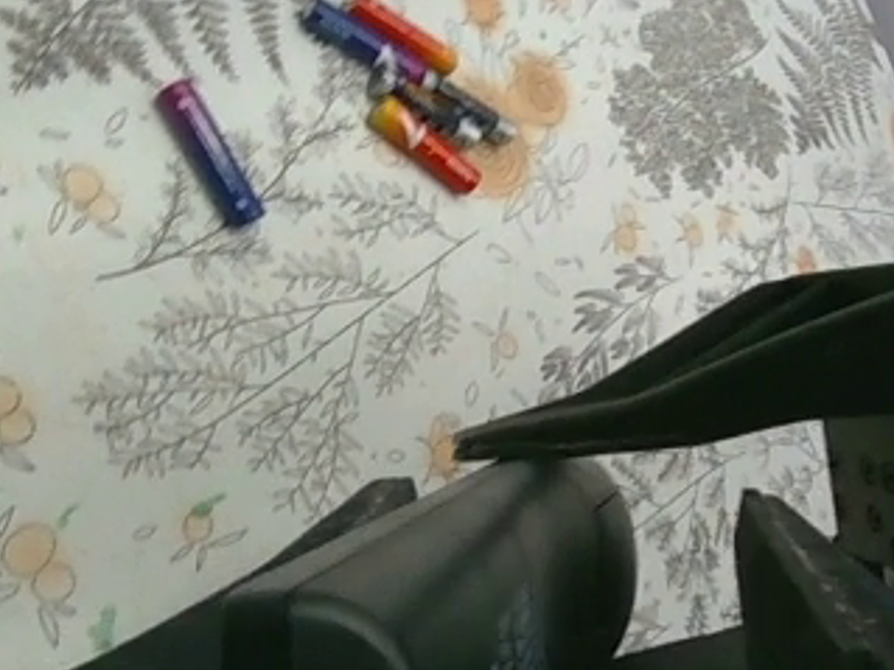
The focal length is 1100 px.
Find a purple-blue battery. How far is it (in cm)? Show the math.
Location: (177, 102)
Edge pixels: (170, 84), (251, 222)
Size in the image = sqrt((251 - 170)^2 + (222 - 84)^2) = 160 px
True size: about 4.2 cm
Distance = focal length * true size / size in the image = 1100 * 4.2 / 160 = 28.9 cm
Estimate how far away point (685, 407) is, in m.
0.185
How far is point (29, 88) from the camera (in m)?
0.278
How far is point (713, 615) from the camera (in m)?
0.439
